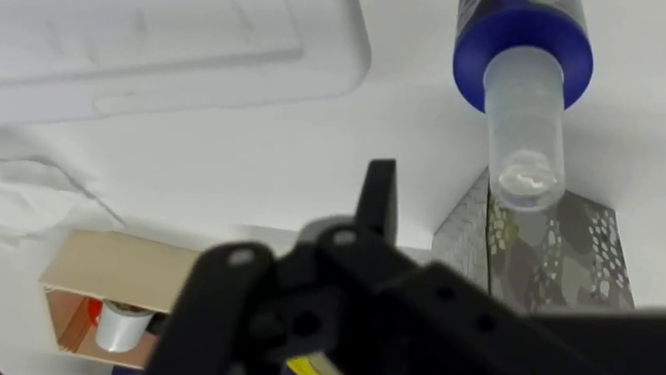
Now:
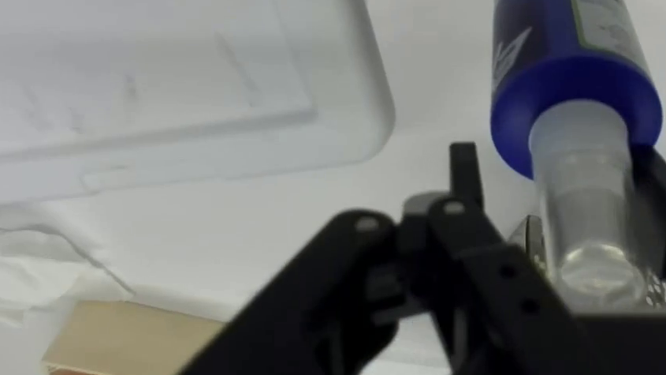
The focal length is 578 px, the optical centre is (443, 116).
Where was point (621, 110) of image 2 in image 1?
[558, 56]
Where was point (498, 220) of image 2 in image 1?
[465, 166]
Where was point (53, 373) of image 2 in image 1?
[49, 293]
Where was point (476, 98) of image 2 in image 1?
[448, 52]
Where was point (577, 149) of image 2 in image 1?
[517, 86]
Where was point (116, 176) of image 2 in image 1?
[124, 102]
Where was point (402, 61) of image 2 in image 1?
[382, 15]
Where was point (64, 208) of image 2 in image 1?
[61, 141]
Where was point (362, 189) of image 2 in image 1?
[342, 132]
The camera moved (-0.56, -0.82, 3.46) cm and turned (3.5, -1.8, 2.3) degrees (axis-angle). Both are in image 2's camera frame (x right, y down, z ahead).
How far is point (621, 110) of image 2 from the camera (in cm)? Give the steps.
Same point in image 1: (558, 56)
Lens distortion: small
Without the rotation = (558, 56) rotated by (-3.5, 1.8, -2.3) degrees = (575, 86)
Disparity in x = 575 − 621 = -46 px
Pixels from centre = 575 − 443 = 132 px
Depth = (focal length × move right − pixels from centre × move ahead) / disparity = (578 × (-0.56) − 132 × 3.46) / (-46) = (-323.68 − 456.72) / (-46) = -780.4 / (-46) = 17.0 cm
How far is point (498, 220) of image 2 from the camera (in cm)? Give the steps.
Same point in image 1: (465, 166)
Lens distortion: small
Without the rotation = (465, 166) rotated by (-3.5, 1.8, -2.3) degrees = (486, 201)
Disparity in y = 201 − 220 = -19 px
Pixels from centre = 201 − 116 = 85 px
Depth = (focal length × move down − pixels from centre × move ahead) / disparity = (578 × (-0.82) − 85 × 3.46) / (-19) = (-473.96 − 294.1) / (-19) = -768.06 / (-19) = 40.4 cm
